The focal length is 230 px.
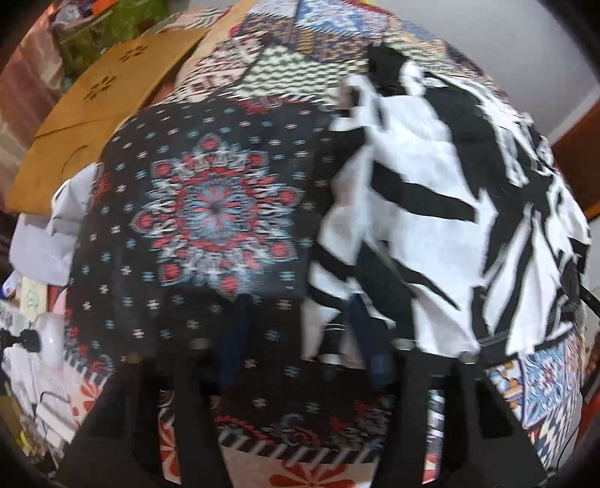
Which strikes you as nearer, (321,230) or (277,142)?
(321,230)

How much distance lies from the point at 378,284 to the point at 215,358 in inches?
3.31

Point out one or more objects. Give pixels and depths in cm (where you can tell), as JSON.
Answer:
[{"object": "brown cardboard sheet", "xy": [94, 113]}, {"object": "garment", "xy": [443, 210], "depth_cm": 12.5}]

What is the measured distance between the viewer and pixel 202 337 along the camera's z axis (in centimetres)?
11.0

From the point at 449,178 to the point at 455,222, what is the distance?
0.110 ft

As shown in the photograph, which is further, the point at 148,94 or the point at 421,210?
the point at 148,94

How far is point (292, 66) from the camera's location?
0.904ft

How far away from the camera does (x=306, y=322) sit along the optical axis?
4.72 inches

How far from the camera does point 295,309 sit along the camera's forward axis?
4.90 inches

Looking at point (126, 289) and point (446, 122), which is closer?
point (126, 289)

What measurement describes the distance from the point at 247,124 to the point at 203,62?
183 mm

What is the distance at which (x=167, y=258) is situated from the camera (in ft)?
0.39

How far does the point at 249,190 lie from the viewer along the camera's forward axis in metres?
0.14

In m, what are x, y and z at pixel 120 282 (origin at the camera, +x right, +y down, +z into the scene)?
(-0.112, 0.025, 0.109)

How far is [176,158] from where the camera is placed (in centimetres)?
13.5

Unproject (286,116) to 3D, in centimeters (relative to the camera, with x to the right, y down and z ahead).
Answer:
(-1.2, -10.7, 17.5)

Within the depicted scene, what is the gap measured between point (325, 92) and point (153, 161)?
8.07 inches

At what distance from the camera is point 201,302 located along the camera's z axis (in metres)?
0.12
